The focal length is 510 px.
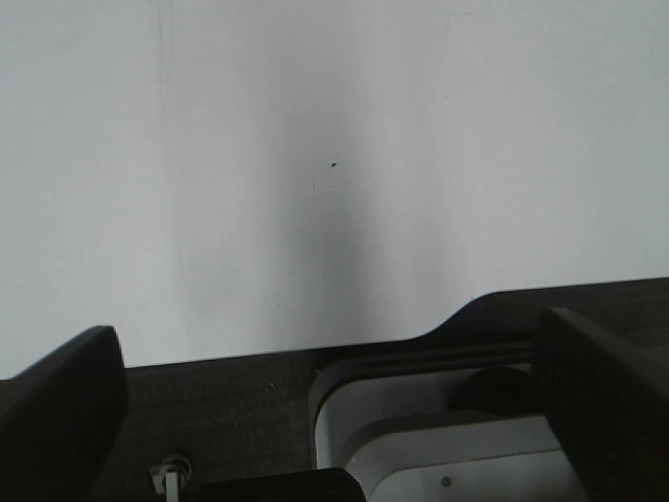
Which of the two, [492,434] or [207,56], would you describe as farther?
[492,434]

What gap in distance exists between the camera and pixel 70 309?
11.98 inches

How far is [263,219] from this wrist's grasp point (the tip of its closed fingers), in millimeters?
207

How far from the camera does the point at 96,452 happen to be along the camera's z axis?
107mm

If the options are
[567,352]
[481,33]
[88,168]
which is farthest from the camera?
[481,33]

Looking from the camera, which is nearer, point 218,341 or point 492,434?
point 218,341

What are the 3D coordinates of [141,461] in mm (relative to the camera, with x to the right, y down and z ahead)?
(-352, 430, 959)

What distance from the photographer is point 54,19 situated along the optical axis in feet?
0.987

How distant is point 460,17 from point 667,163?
0.175 metres

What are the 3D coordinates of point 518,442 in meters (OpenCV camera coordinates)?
(0.192, 0.222, 0.538)

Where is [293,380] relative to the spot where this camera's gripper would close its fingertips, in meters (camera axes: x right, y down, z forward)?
(-0.074, 0.255, 0.856)

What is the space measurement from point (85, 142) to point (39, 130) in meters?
0.026

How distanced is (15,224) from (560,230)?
13.32 inches

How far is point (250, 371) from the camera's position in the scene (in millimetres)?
966

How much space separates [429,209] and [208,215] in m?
0.140

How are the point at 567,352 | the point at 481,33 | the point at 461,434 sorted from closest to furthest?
the point at 567,352 → the point at 481,33 → the point at 461,434

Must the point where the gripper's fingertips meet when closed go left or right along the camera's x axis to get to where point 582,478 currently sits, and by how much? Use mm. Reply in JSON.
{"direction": "right", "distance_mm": 50}

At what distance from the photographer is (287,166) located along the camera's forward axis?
321mm

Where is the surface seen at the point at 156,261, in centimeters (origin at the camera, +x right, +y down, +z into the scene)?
(-10.6, 2.0, 31.1)

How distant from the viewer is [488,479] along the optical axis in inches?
21.06

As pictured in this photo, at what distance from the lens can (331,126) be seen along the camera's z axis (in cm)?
32.5

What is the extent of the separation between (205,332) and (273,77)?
0.529 ft

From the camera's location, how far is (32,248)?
30.1 cm

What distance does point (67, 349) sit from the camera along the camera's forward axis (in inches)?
4.08

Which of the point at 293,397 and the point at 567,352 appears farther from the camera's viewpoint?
the point at 293,397

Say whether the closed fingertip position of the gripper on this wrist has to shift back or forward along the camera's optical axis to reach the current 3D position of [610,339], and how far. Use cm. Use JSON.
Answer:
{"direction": "back", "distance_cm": 1.8}

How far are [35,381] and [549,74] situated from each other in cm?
34.5
